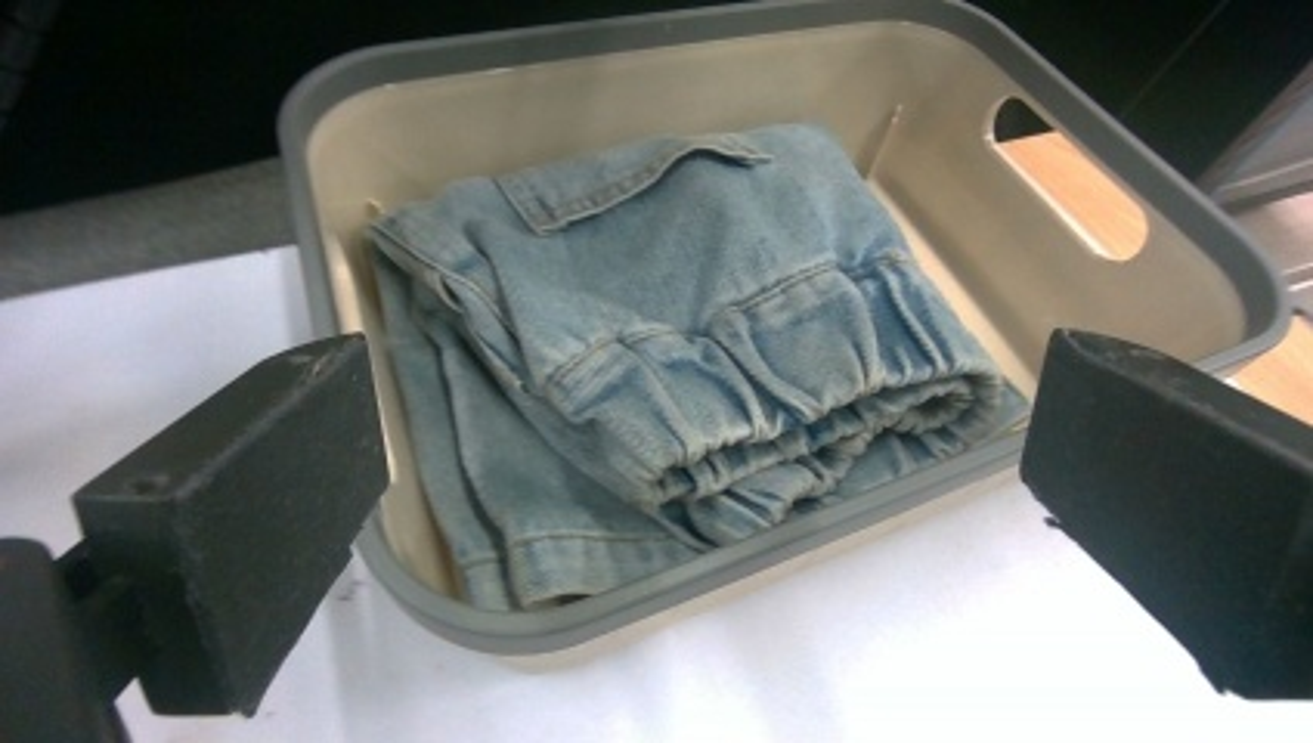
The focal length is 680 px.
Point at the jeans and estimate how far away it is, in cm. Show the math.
Location: (704, 351)
Edge pixels: (446, 401), (929, 288)
Apparent size = sqrt((929 - 446)^2 + (401 - 288)^2) = 496 px
Real size ≈ 15.9 cm
Distance from the camera = focal length * real size / apparent size = 680 * 15.9 / 496 = 21.8 cm
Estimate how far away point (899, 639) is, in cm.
21.9
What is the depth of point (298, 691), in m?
0.19
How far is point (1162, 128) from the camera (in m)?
1.14
